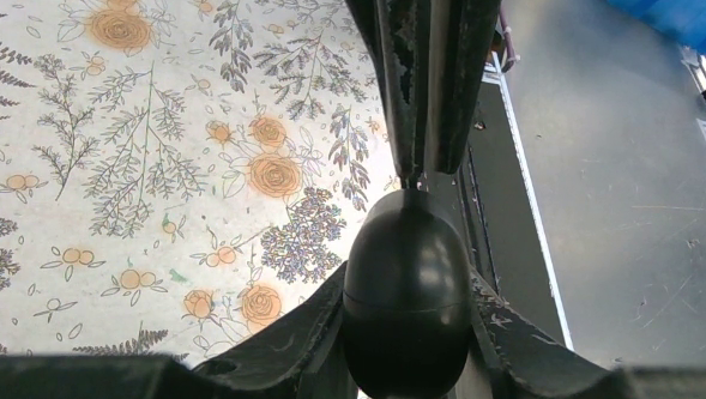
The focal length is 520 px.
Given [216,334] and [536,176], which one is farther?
[536,176]

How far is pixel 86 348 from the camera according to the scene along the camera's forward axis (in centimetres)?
31.5

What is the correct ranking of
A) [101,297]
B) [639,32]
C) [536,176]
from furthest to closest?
[639,32], [536,176], [101,297]

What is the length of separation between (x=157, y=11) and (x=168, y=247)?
0.22m

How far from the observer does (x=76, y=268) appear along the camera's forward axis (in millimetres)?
336

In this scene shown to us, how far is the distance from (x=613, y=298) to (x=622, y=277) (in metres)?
0.03

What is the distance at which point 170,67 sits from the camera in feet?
1.42

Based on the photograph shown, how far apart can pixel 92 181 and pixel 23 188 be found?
1.50 inches

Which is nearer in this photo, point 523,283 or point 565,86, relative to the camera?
point 523,283

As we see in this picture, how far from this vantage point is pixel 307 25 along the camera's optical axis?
51.0 cm

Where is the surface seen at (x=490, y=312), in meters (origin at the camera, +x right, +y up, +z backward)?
(0.028, -0.022, -0.100)

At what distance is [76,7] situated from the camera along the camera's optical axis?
1.421 feet

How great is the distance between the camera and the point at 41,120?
37.7 centimetres

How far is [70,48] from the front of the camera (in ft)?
1.35

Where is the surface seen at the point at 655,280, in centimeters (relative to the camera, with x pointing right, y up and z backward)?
(30.9, -8.3, -49.0)

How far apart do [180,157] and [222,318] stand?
126 mm

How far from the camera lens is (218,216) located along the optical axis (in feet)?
1.25
